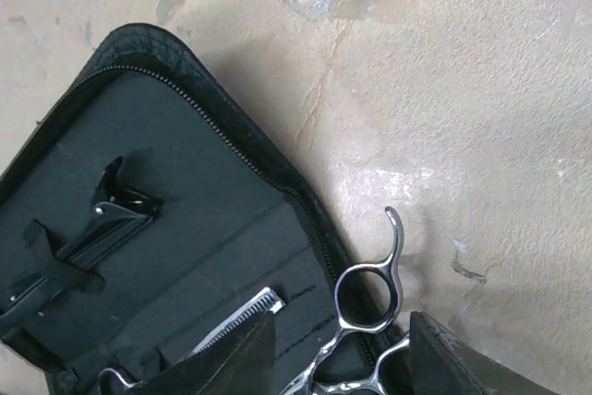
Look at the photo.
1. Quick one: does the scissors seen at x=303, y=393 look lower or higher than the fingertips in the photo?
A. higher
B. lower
B
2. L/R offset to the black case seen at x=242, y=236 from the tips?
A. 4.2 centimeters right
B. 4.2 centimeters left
B
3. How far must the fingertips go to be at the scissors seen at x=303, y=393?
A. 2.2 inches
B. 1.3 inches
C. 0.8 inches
A
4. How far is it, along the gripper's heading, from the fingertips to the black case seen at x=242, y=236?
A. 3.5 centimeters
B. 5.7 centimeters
B
